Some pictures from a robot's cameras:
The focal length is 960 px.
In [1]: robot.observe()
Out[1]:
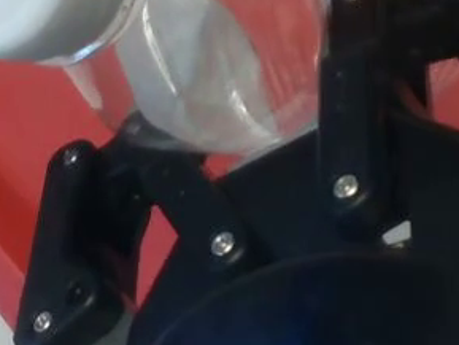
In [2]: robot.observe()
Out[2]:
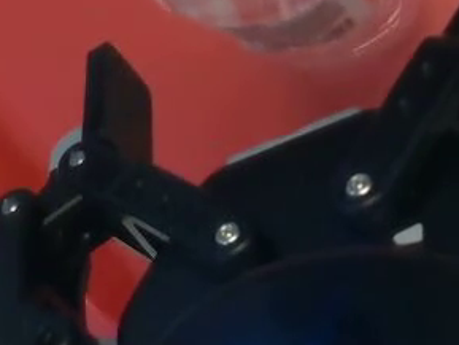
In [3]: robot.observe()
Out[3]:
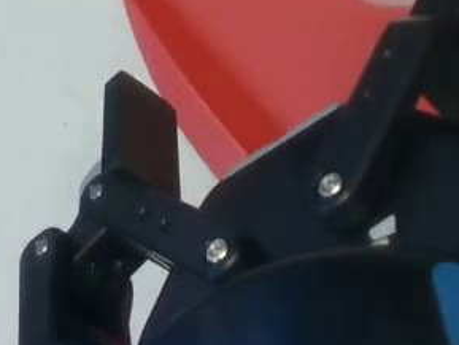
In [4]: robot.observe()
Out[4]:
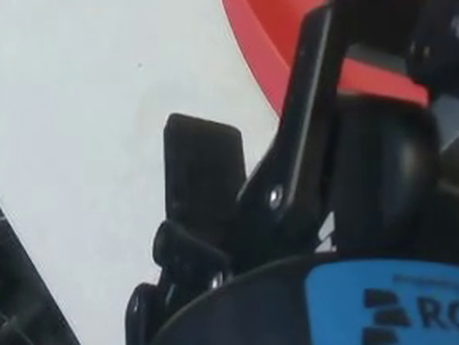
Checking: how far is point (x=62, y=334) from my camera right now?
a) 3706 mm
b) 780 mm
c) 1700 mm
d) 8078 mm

c

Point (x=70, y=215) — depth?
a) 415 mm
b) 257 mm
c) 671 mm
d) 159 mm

c

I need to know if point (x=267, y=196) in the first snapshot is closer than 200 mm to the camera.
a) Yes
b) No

a

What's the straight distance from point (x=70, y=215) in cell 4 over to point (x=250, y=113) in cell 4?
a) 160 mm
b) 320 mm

a

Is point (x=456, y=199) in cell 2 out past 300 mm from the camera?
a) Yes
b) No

b

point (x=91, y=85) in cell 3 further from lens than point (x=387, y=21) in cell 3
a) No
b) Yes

b

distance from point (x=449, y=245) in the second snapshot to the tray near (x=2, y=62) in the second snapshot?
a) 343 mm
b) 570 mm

a

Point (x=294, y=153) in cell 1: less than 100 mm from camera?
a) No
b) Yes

a

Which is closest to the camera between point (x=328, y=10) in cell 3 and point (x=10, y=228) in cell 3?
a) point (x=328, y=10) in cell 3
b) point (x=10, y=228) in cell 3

a

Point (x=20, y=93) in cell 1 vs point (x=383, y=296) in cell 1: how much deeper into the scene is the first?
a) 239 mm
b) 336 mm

b

